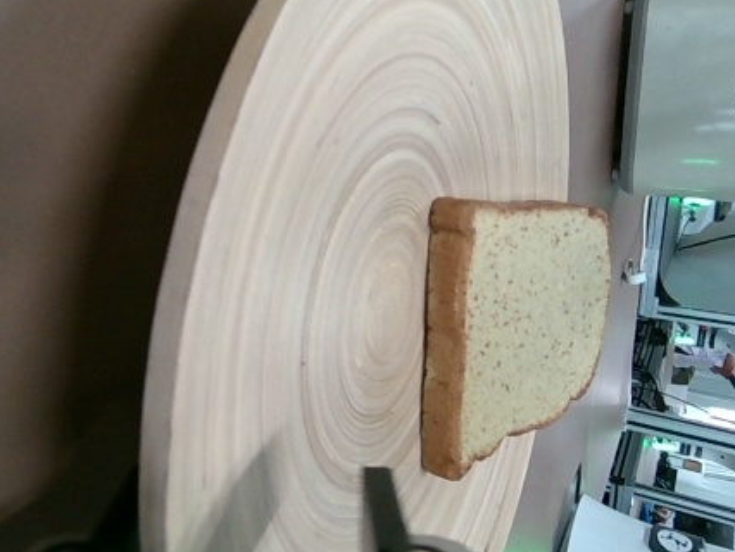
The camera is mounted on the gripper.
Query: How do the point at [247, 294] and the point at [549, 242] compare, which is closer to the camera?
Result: The point at [247, 294].
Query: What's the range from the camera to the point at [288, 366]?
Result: 0.175 meters.
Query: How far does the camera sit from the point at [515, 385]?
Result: 0.309 meters.
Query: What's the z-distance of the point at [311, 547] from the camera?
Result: 0.198 meters.
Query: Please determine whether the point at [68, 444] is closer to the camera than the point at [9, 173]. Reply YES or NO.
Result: NO.
